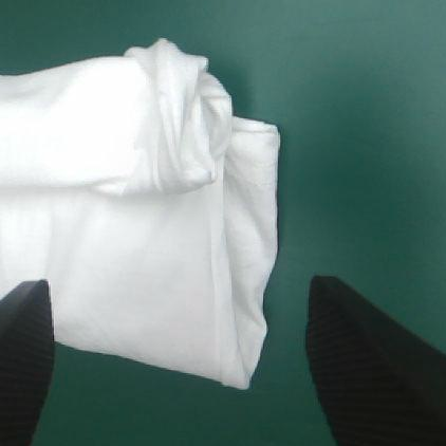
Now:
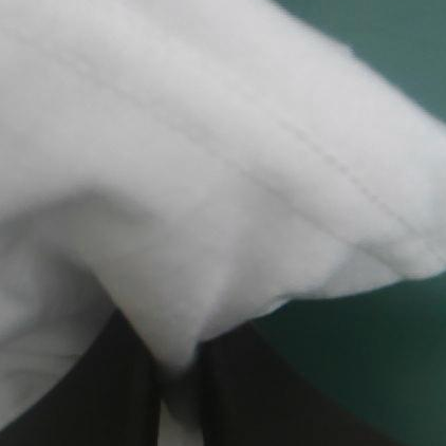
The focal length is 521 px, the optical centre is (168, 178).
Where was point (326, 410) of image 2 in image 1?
on the gripper
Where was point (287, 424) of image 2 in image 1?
on the gripper
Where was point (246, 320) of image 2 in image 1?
on the gripper
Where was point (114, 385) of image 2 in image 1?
on the gripper
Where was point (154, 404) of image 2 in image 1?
on the gripper
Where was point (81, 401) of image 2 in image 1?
on the gripper
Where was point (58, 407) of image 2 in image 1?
on the gripper
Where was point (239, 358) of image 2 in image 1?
on the gripper
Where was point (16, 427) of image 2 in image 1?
on the gripper
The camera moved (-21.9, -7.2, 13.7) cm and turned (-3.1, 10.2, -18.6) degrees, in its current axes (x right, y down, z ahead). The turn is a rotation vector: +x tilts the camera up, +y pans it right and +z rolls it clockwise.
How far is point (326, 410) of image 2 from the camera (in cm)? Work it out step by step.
Same point in image 1: it moves with the camera, so can't triangulate
Depth by eye: about 6.9 cm
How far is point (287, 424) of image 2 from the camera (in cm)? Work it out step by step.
Same point in image 1: it moves with the camera, so can't triangulate
Depth by eye: about 6.5 cm
